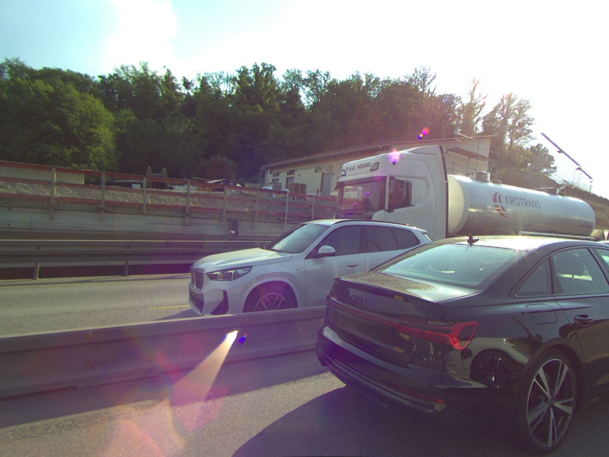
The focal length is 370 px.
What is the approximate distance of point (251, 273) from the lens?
5.25 m

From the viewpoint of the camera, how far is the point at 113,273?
10.9 m

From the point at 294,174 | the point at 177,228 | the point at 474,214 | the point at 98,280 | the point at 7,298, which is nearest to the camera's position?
the point at 7,298

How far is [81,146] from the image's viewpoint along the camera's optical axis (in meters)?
56.1

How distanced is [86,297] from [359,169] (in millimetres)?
7167

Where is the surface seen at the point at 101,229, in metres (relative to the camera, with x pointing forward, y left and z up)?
(15.90, 8.26, -0.06)

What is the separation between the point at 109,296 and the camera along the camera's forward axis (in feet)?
24.6

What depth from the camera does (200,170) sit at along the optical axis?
71394 millimetres

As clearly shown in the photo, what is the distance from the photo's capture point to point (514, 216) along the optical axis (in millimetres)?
13106

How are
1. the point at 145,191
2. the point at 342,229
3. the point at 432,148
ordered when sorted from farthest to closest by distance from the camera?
1. the point at 145,191
2. the point at 432,148
3. the point at 342,229

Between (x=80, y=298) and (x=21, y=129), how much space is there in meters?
56.2

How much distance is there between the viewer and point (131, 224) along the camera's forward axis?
1641cm

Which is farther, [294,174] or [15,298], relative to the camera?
[294,174]

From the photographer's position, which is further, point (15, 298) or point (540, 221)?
point (540, 221)

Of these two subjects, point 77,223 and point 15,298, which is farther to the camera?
point 77,223

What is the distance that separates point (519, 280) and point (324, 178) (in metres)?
28.1

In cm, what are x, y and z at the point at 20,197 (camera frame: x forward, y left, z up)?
(1464, 1047, 112)

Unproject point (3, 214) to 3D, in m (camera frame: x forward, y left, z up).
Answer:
(14.44, 10.89, 0.47)

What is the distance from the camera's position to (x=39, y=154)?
168 ft

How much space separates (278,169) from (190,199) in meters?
19.8

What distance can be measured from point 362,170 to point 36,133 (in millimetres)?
56493

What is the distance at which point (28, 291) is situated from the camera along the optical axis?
7818 millimetres

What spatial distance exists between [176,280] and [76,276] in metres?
2.62
